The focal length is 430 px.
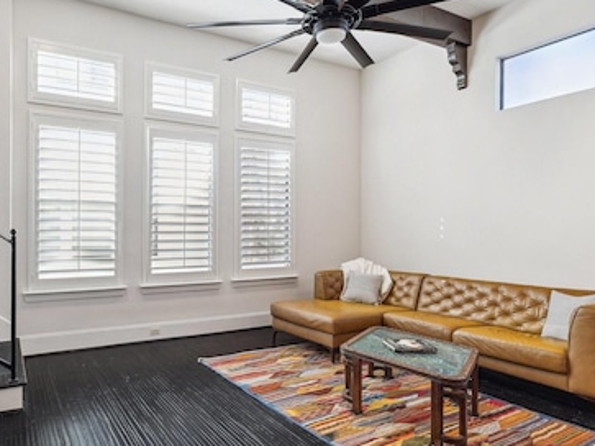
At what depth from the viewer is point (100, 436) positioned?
251 centimetres

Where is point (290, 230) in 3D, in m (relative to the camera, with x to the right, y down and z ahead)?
(-0.15, 0.10, 5.89)

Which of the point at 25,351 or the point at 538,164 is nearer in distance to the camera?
the point at 25,351

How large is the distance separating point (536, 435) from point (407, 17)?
3.91m

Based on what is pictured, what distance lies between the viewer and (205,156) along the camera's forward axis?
5.10 meters

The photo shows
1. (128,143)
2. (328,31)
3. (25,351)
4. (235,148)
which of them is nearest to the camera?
(328,31)

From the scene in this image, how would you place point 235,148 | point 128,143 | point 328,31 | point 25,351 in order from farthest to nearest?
point 235,148
point 128,143
point 25,351
point 328,31

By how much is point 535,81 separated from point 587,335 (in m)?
2.78

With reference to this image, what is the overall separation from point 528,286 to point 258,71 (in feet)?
12.4

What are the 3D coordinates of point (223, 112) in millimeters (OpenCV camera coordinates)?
(-948, -1349, 5262)

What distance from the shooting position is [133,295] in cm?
453

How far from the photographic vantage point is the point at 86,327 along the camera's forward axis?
419 cm

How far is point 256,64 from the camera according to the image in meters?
5.55

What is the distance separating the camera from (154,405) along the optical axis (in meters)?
3.05

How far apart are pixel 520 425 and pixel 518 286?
1.64 m

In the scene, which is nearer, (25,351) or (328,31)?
(328,31)

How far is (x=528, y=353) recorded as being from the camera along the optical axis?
3.61 m

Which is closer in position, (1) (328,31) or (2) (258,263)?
(1) (328,31)

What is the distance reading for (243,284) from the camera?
17.8 ft

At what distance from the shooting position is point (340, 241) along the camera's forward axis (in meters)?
6.45

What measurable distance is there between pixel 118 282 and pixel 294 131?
10.0ft

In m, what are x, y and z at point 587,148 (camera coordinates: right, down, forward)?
(2.54, -0.67, 4.59)

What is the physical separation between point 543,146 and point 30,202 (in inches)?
201
